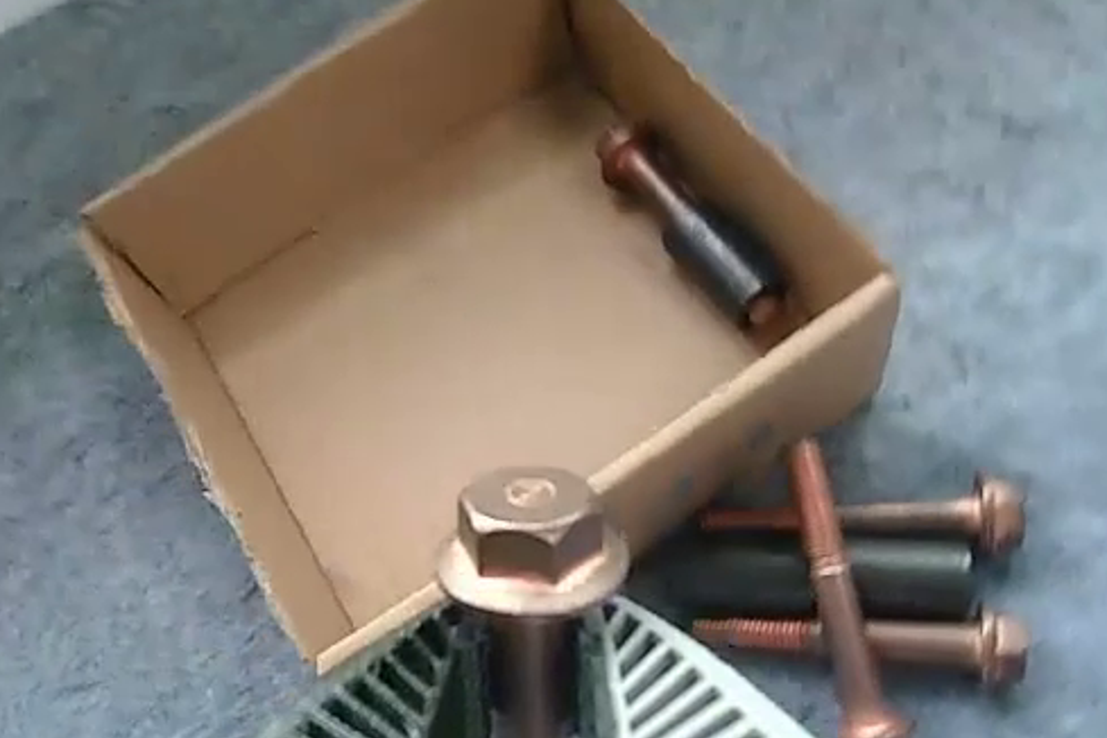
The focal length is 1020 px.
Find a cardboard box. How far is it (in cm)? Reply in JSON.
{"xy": [383, 286], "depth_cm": 31.1}
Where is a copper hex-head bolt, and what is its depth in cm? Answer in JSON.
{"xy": [535, 555], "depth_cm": 11.7}
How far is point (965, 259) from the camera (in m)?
0.28
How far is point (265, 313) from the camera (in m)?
0.32
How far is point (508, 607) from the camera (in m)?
0.12
